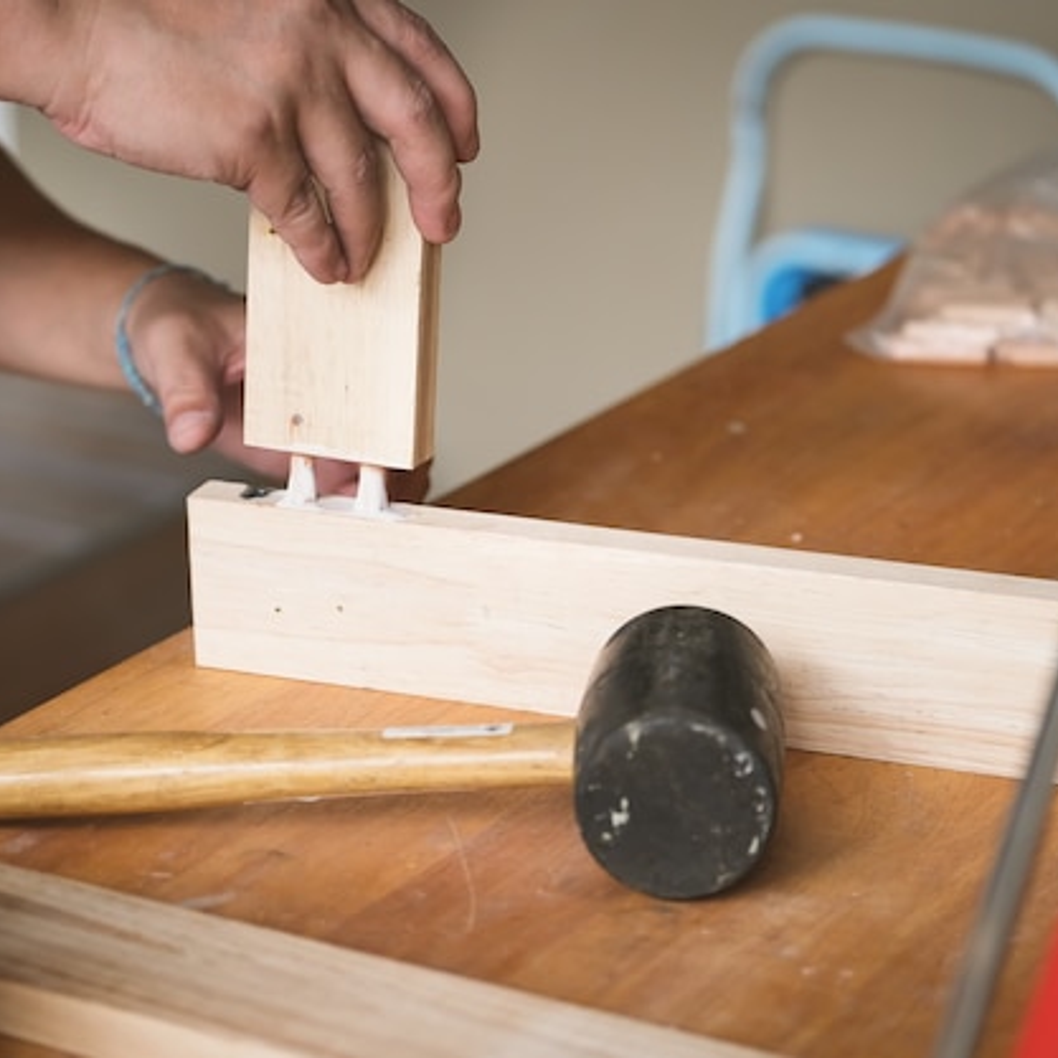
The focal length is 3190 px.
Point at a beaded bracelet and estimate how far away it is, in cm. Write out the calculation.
Pixel: (125, 328)
Edge pixels: (130, 386), (166, 265)
Apparent span = sqrt((166 - 130)^2 + (386 - 265)^2) = 126 px
True span ≈ 5.3 cm
Depth = focal length * true span / apparent span = 3190 * 5.3 / 126 = 134.2 cm
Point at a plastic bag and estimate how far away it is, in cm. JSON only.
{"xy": [1044, 262], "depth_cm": 154.7}
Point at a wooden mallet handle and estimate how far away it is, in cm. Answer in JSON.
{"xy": [227, 770], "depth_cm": 104.6}
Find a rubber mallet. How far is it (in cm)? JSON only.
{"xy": [622, 759], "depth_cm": 99.1}
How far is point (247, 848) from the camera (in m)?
1.05
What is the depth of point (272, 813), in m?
1.07
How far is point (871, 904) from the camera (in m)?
1.02
